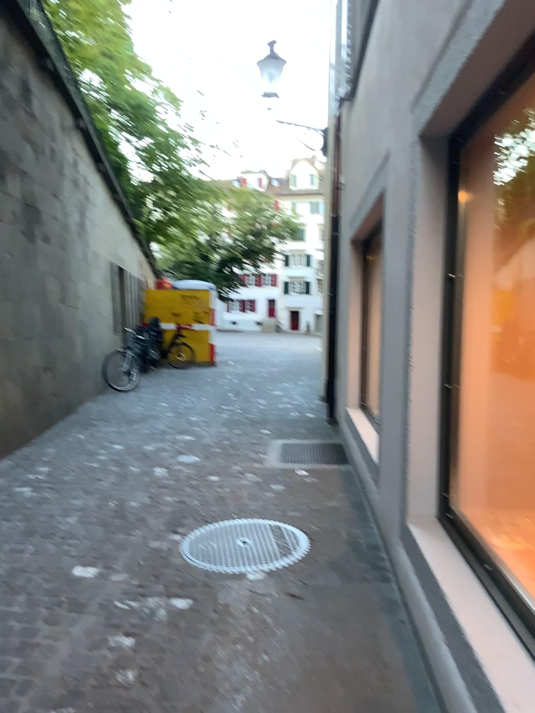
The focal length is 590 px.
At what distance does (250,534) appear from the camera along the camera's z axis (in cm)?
348

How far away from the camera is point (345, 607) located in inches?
102

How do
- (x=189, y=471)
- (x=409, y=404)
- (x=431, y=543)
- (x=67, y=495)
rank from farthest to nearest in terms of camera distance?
(x=189, y=471) → (x=67, y=495) → (x=409, y=404) → (x=431, y=543)

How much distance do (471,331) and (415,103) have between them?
3.33 ft

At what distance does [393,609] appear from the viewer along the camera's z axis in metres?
2.56

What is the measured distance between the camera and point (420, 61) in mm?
2459

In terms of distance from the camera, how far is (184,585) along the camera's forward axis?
284 cm

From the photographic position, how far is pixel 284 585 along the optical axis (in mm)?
2834

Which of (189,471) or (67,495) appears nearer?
(67,495)

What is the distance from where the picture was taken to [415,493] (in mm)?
2678

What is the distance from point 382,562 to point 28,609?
1.69m

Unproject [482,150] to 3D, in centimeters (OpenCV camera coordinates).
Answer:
(93, -86, 256)

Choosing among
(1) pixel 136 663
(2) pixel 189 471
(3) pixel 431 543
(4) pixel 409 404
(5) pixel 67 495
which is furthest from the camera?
(2) pixel 189 471

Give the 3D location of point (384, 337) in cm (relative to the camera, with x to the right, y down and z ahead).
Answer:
(64, -6, 322)

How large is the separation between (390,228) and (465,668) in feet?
7.18

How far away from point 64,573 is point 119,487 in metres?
1.44

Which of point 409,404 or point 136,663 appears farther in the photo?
point 409,404

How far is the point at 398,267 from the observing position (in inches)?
115

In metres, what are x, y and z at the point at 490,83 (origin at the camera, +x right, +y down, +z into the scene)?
(0.79, -0.94, 2.09)

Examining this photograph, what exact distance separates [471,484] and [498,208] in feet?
3.99

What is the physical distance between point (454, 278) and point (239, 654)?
1773 mm

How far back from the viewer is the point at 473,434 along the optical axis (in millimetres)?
2625
